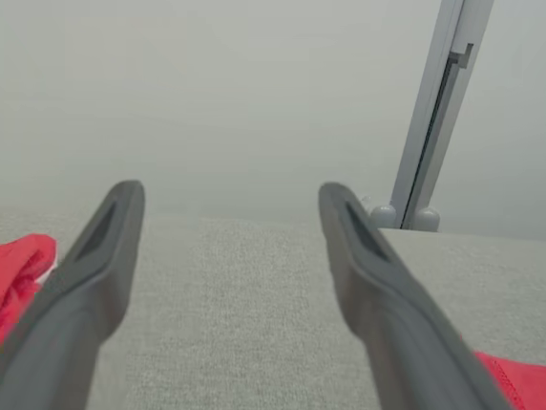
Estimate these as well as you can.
**Work out how far the spot at pixel x=228, y=12 is from the camera's viewpoint. A rough figure will do.**
approx. 61 centimetres

**depth of the spot at pixel x=228, y=60
A rough figure will do.**
approx. 64 centimetres

**Work out how far the spot at pixel x=241, y=64 is from the camera's viewpoint. A rough figure will do.**
approx. 64 centimetres

**Is the distance from the camera to the spot at pixel x=490, y=3 greater than the distance to the spot at pixel x=514, y=345?**
yes

**The spot at pixel x=388, y=201 vs the spot at pixel x=170, y=377: is the first one nearer the camera?**
no

